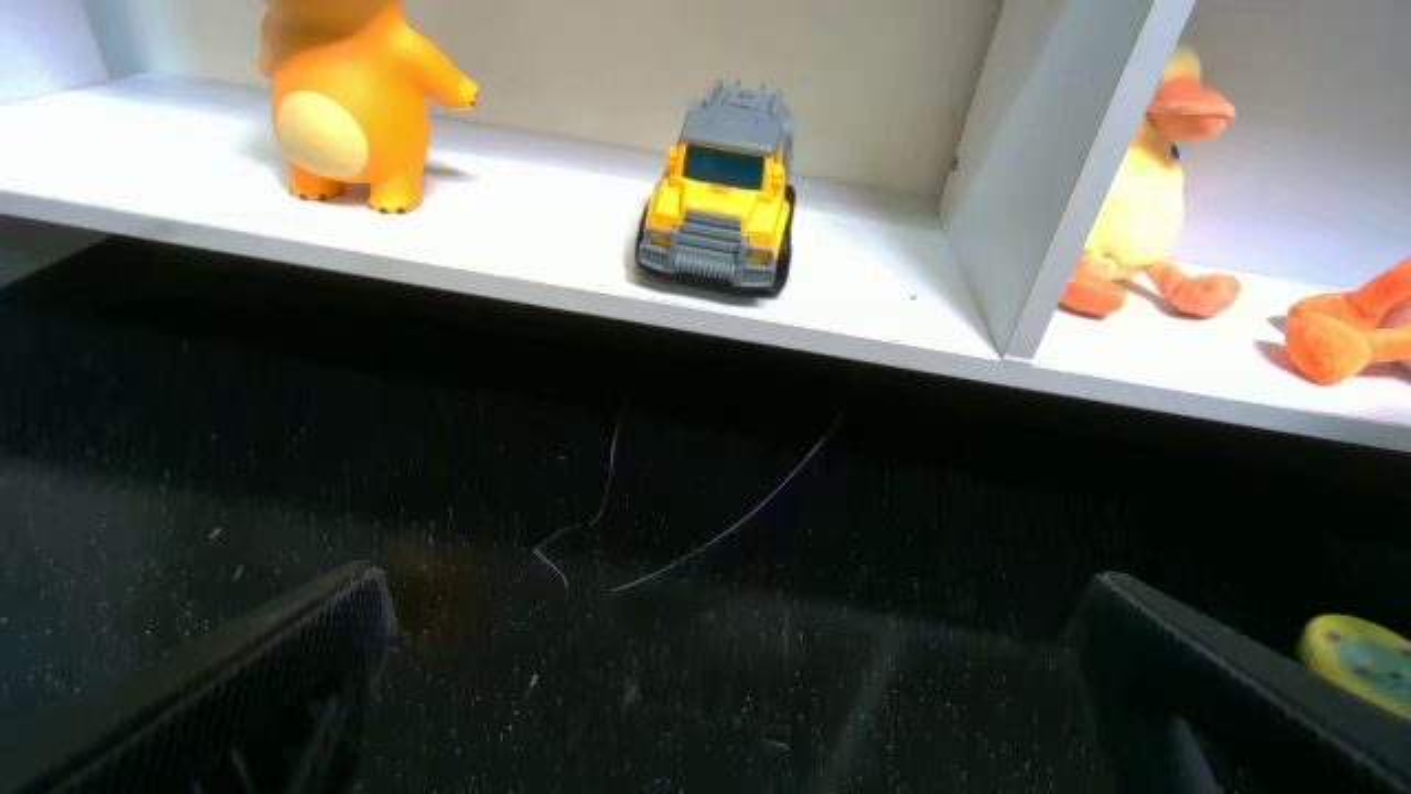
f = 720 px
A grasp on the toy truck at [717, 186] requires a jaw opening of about 2.1 inches.
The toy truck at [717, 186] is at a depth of 11.2 inches.
